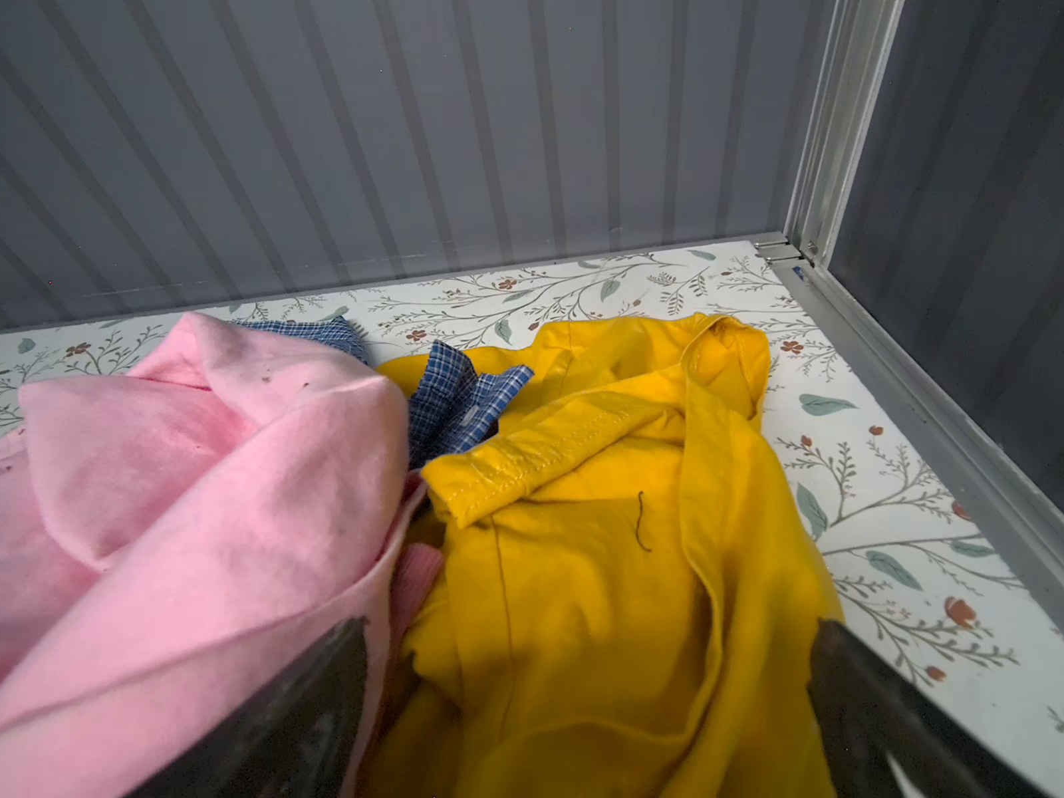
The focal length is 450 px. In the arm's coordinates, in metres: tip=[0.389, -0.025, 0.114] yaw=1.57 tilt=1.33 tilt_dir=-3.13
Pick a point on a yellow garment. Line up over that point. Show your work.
Yellow garment: pixel (614, 627)
Going straight down, the gripper lands at: (591, 699)
Gap right in the picture ≈ 0.007 m
Gap up in the picture ≈ 0.017 m
Picture right, in the arm's axes = (cos(yaw), sin(yaw)) = (cos(1.57), sin(1.57)) = (0.001, 1.000)
Picture up, in the arm's axes = (-sin(yaw), cos(yaw)) = (-1.000, 0.001)
Move = gap right × picture right + gap up × picture up = 0.007 × (0.001, 1.000) + 0.017 × (-1.000, 0.001) = (-0.017, 0.007) m
Goal = tip + move = (0.389, -0.025) + (-0.017, 0.007) = (0.372, -0.018) m
Length of the move = √((-0.017)² + 0.007²) = 0.018 m
Lined up before the move (within 0.02 m)? 0.018 < 0.02, so yes
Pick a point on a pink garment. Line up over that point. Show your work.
Pink garment: pixel (193, 503)
Going straight down, the gripper lands at: (591, 699)
Gap right in the picture ≈ -0.089 m
Gap up in the picture ≈ 0.025 m
Picture right, in the arm's axes = (cos(yaw), sin(yaw)) = (cos(1.57), sin(1.57)) = (0.001, 1.000)
Picture up, in the arm's axes = (-sin(yaw), cos(yaw)) = (-1.000, 0.001)
Move = gap right × picture right + gap up × picture up = -0.089 × (0.001, 1.000) + 0.025 × (-1.000, 0.001) = (-0.025, -0.089) m
Goal = tip + move = (0.389, -0.025) + (-0.025, -0.089) = (0.364, -0.114) m
Length of the move = √((-0.025)² + (-0.089)²) = 0.092 m
Lined up before the move (within 0.02 m)? 0.092 ≥ 0.02, so no
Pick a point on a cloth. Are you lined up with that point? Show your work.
Cloth: pixel (459, 403)
Going straight down, the gripper lands at: (591, 699)
Gap right in the picture ≈ -0.070 m
Gap up in the picture ≈ 0.142 m
Picture right, in the arm's axes = (cos(yaw), sin(yaw)) = (cos(1.57), sin(1.57)) = (0.001, 1.000)
Picture up, in the arm's axes = (-sin(yaw), cos(yaw)) = (-1.000, 0.001)
Move = gap right × picture right + gap up × picture up = -0.070 × (0.001, 1.000) + 0.142 × (-1.000, 0.001) = (-0.142, -0.070) m
Goal = tip + move = (0.389, -0.025) + (-0.142, -0.070) = (0.247, -0.095) m
Length of the move = √((-0.142)² + (-0.070)²) = 0.158 m
Lined up (within 0.02 m)? 0.158 ≥ 0.02, so no
